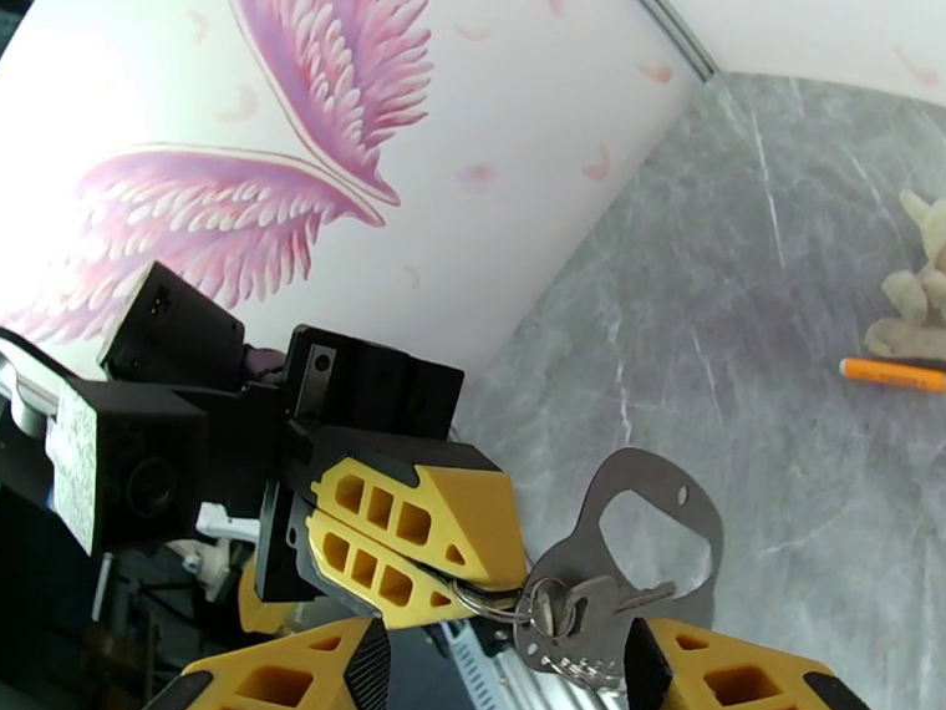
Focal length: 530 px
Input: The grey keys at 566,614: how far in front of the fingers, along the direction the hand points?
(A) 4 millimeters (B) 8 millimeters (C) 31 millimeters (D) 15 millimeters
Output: C
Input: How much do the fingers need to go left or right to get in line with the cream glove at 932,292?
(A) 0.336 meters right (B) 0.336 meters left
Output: A
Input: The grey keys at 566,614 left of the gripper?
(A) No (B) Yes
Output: A
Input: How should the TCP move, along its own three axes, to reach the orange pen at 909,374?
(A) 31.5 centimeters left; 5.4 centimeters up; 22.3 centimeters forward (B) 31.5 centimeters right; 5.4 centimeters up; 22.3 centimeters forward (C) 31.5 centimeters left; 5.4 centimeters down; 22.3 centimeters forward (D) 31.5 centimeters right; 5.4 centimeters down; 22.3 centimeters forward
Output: D
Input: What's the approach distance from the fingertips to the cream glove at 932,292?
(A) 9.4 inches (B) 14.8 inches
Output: A
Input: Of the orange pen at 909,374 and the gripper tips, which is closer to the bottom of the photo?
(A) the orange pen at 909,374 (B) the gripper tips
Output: B
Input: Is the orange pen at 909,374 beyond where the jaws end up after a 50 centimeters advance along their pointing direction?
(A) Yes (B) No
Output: B
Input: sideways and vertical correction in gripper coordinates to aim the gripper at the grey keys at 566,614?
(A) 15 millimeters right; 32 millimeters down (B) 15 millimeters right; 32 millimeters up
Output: A
